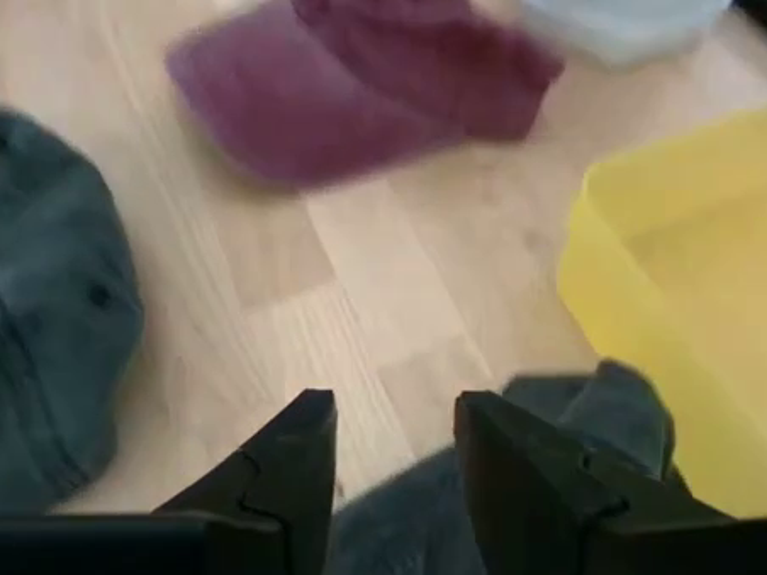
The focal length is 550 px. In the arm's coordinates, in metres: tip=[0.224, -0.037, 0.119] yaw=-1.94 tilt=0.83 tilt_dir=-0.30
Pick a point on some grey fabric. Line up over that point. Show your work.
Grey fabric: at (404, 565)
Where the gripper would land: (393, 491)
Gap right in the picture ≈ 0.002 m
Gap up in the picture ≈ -0.026 m
Picture right, in the arm's axes = (cos(yaw), sin(yaw)) = (cos(-1.94), sin(-1.94)) = (-0.361, -0.933)
Picture up, in the arm's axes = (-sin(yaw), cos(yaw)) = (0.933, -0.361)
Move = gap right × picture right + gap up × picture up = 0.002 × (-0.361, -0.933) + (-0.026) × (0.933, -0.361) = (-0.025, 0.008) m
Goal = tip + move = (0.224, -0.037) + (-0.025, 0.008) = (0.199, -0.029) m
Distance to move = √((-0.025)² + 0.008²) = 0.026 m
Already lined up (within 0.02 m)? 0.026 ≥ 0.02, so no
